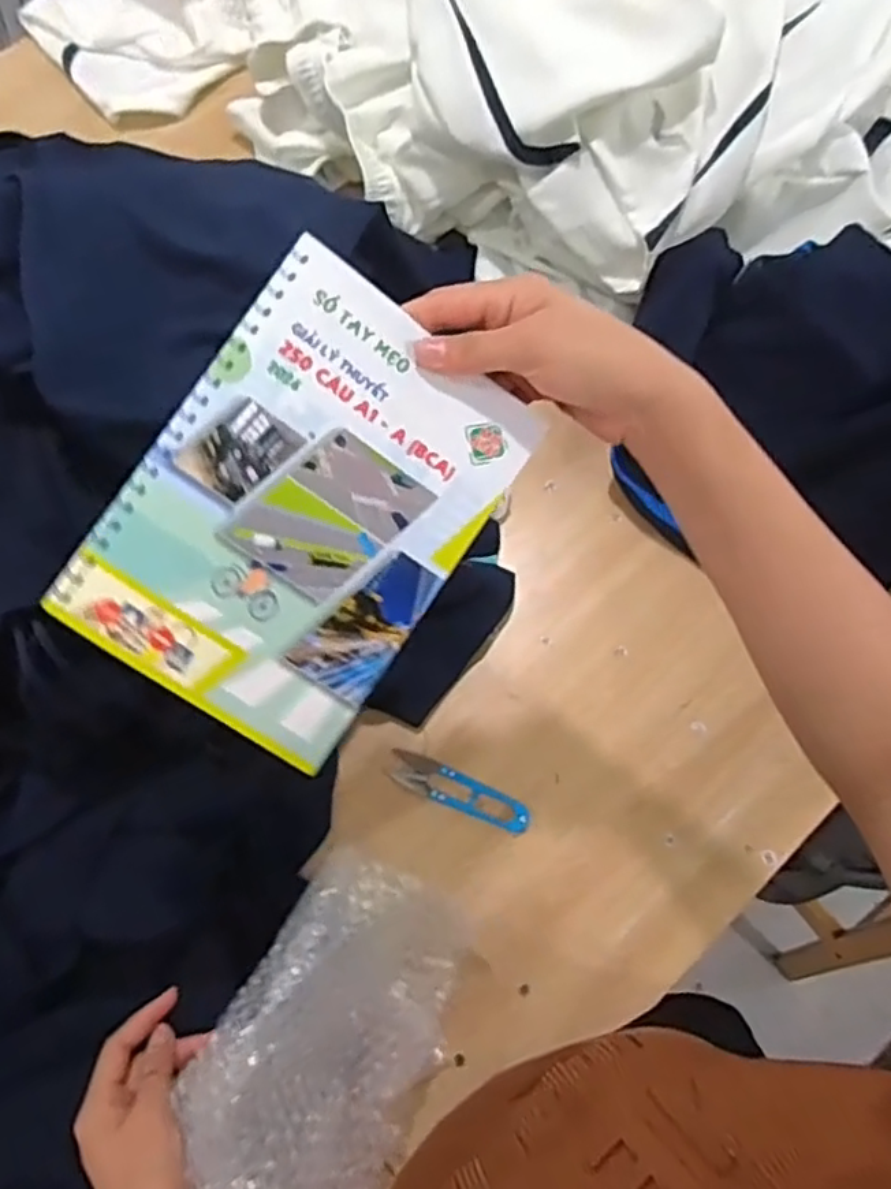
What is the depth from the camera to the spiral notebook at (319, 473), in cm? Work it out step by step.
Edge pixels: (419, 327), (163, 688)
Actual span parallel to the image plane ≈ 20.7 cm
Apparent span = √((419 − 163)² + (688 − 327)²) = 443 px
Focal length ≈ 810 px
Distance = focal length × actual span ÷ apparent span = 810 × 20.7 ÷ 443 = 37.8 cm
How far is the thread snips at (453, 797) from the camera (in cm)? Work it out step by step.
Edge pixels: (395, 761), (529, 827)
Actual span parallel to the image plane ≈ 11.9 cm
Apparent span = √((529 − 395)² + (827 − 761)²) = 149 px
Distance = focal length × actual span ÷ apparent span = 810 × 11.9 ÷ 149 = 64.7 cm
